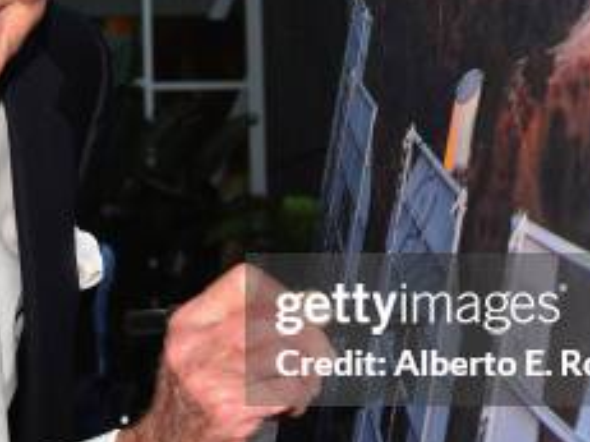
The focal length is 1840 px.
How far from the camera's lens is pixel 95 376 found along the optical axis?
2295 millimetres

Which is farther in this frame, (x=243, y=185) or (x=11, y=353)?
(x=243, y=185)

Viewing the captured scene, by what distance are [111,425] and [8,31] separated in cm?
75

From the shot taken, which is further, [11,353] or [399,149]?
[11,353]

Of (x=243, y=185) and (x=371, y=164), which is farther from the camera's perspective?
(x=243, y=185)

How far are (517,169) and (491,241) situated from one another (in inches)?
2.7

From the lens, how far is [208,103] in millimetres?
13303

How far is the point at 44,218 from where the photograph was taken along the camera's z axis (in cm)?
193

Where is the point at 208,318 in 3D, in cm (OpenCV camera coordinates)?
(-6, 6, 123)

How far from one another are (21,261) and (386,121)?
433mm

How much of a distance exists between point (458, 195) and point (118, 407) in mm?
1130

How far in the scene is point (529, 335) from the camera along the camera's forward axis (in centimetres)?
108

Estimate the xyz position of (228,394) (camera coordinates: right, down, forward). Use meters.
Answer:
(-0.04, 0.12, 1.24)

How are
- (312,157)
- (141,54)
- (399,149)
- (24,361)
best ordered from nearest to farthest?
(399,149)
(24,361)
(312,157)
(141,54)

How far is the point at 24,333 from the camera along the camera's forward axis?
1.88 m

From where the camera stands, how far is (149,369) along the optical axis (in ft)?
17.8

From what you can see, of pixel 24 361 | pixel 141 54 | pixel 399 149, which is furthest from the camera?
pixel 141 54

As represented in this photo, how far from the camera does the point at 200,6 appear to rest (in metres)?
15.7

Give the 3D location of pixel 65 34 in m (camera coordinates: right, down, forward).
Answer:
(-0.28, -0.22, 2.19)

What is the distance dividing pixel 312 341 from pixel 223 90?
14.4 m

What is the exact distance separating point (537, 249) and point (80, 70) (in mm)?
1162

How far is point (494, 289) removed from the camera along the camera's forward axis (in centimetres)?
116

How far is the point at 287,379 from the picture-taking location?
1253 mm
